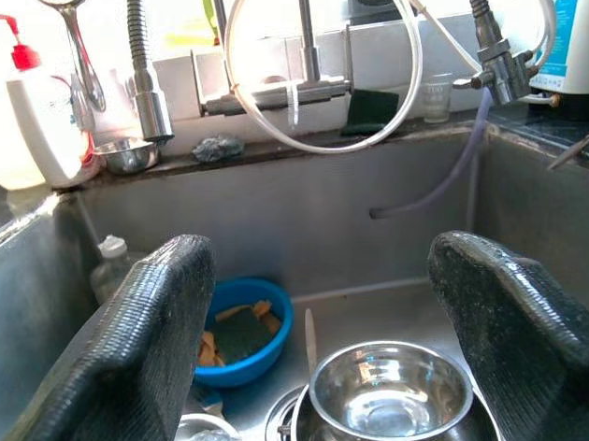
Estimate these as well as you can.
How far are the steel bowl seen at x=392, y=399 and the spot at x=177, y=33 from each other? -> About 20.4 in.
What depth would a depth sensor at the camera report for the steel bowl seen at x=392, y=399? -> About 14.9 in.
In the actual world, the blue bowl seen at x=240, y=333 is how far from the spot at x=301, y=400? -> About 5.5 in.
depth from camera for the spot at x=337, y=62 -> About 18.3 in.
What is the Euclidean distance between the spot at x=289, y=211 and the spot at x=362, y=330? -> About 7.1 in.
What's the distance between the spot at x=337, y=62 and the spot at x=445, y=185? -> About 8.4 in.
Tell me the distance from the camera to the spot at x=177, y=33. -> About 19.5 in.
